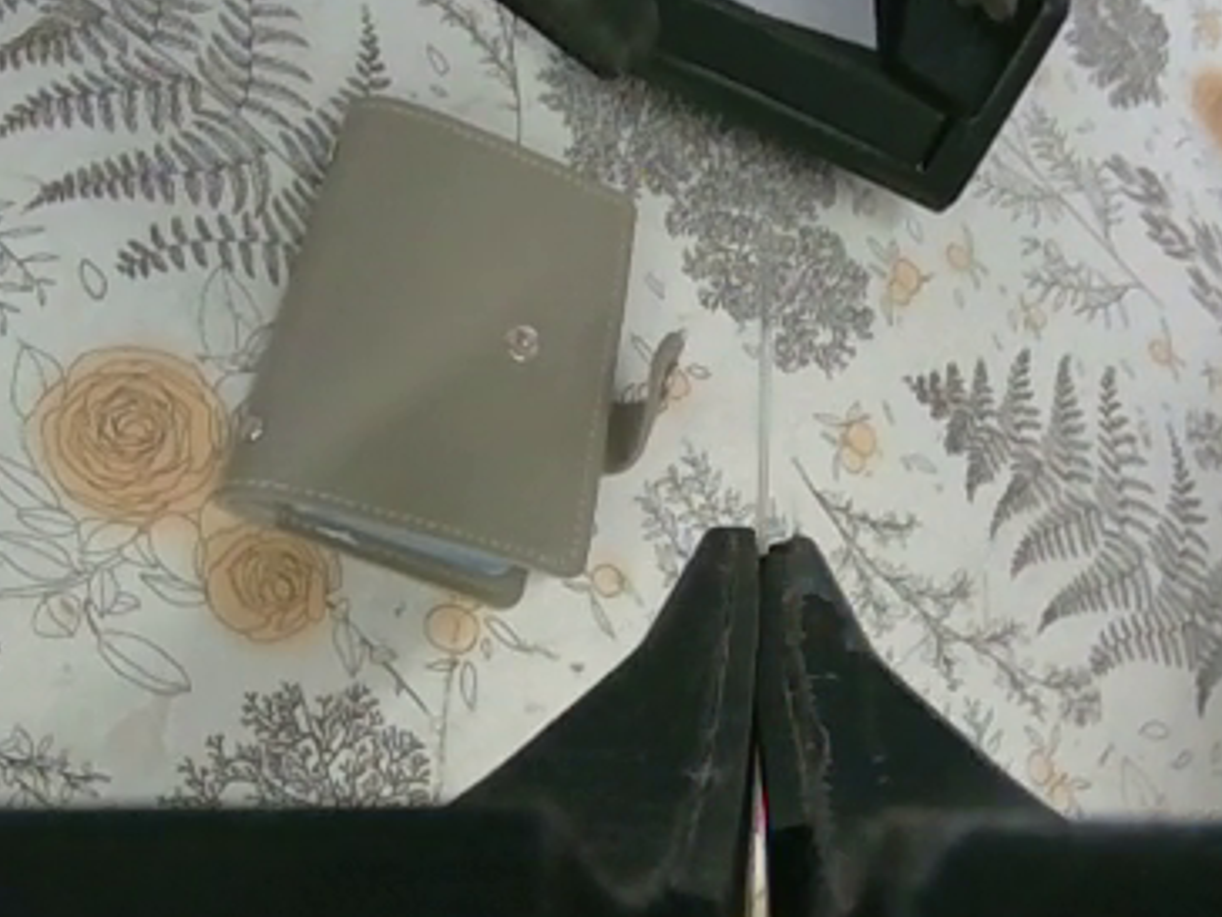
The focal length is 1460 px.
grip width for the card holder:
8.0 centimeters
